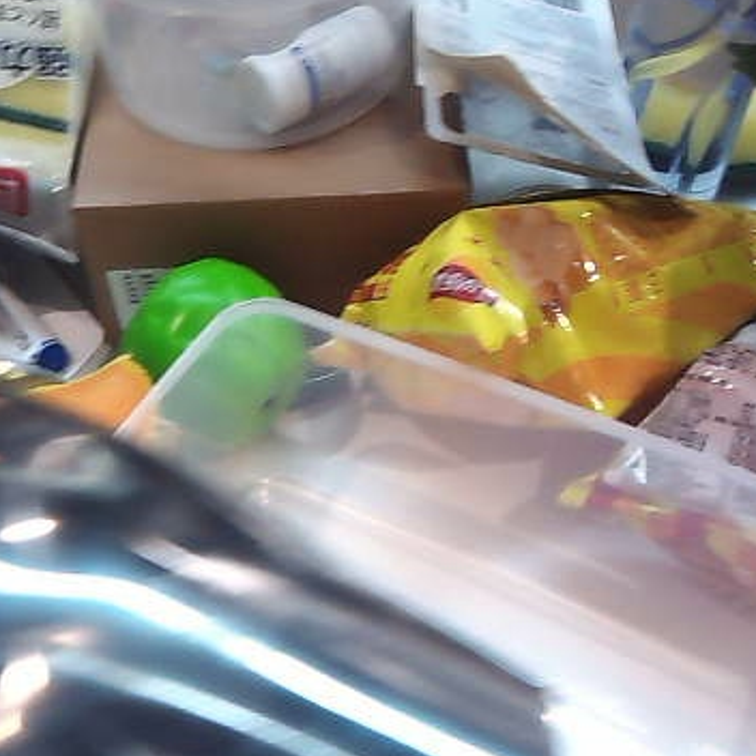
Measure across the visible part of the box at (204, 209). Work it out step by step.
Real size ≈ 16.3 cm
Endpoints: (73, 205), (447, 217)
Size in pixels = sqrt((447 - 73)^2 + (217 - 205)^2) = 374 px
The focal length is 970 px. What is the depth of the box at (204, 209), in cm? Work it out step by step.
Depth = focal length * real size / size in pixels = 970 * 16.3 / 374 = 42.3 cm
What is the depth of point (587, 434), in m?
0.373
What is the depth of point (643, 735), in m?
0.366
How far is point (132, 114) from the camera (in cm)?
45.8
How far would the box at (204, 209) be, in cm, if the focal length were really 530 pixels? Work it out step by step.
Depth = focal length * real size / size in pixels = 530 * 16.3 / 374 = 23.1 cm
